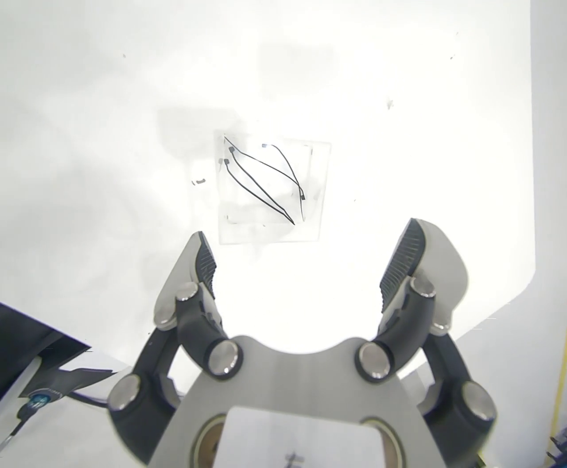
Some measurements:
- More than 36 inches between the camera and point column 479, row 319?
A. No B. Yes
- A
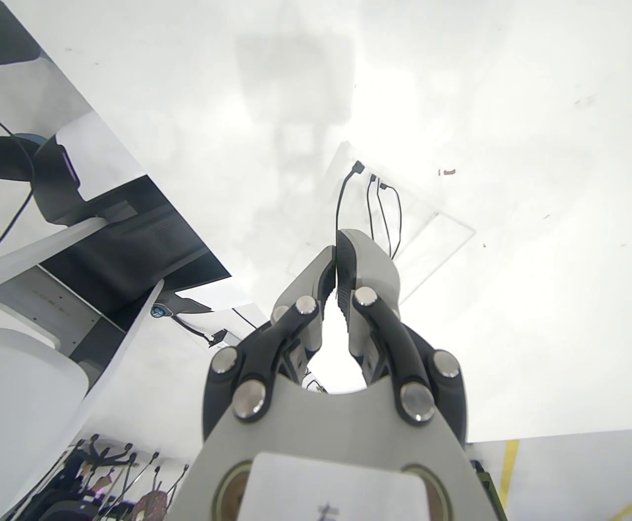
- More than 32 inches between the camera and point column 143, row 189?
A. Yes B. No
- B
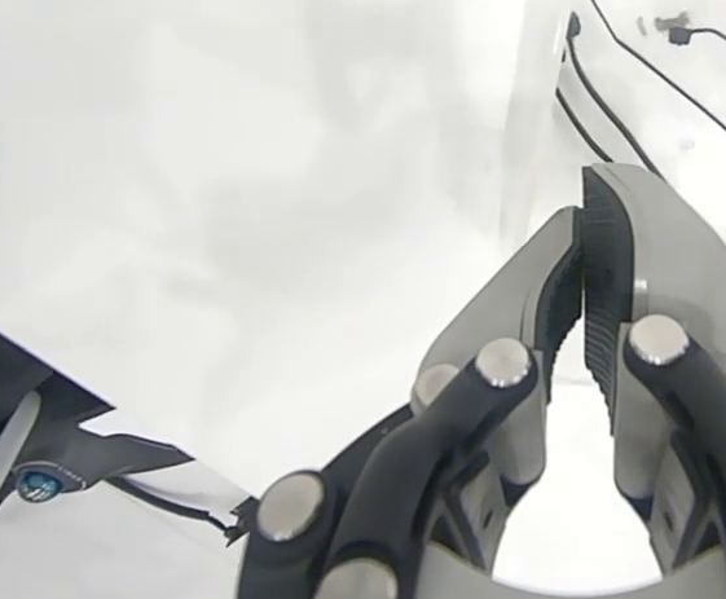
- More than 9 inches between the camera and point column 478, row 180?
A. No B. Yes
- A
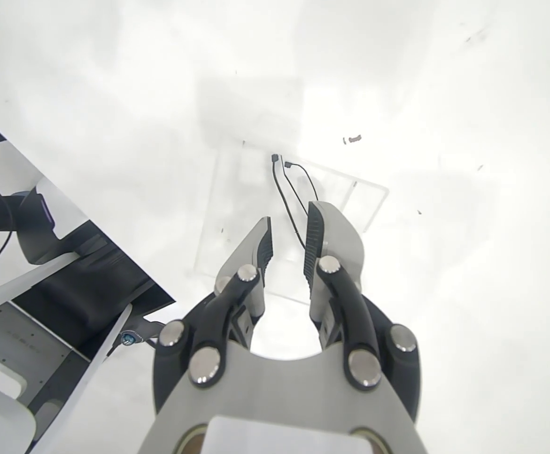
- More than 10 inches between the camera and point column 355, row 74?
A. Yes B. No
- B
